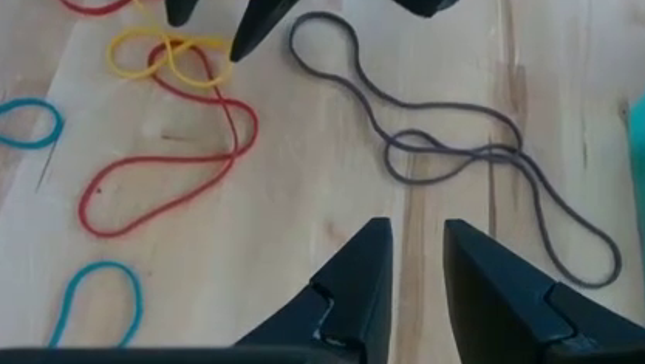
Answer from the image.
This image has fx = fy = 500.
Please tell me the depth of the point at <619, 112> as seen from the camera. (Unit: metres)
0.274 metres.

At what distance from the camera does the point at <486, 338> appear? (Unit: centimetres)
7.7 centimetres.

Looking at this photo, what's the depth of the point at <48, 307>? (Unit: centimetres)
22.2 centimetres.

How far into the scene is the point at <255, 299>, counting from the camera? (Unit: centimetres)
22.8 centimetres.

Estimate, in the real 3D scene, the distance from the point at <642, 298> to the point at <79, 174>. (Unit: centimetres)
27.6 centimetres.

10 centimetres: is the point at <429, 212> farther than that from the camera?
Yes.

